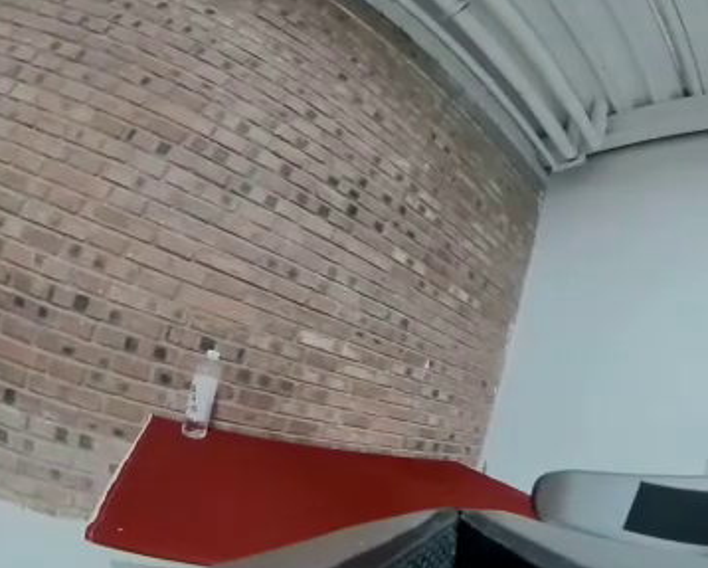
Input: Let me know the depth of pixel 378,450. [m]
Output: Depth: 1.050 m.
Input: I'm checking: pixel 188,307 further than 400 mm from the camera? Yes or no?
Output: yes
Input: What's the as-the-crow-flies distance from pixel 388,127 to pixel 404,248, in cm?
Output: About 51.1 cm.
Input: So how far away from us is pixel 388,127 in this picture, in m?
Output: Looks like 1.235 m.
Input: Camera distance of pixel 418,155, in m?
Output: Close to 1.287 m.
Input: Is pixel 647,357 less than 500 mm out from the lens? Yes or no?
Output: no
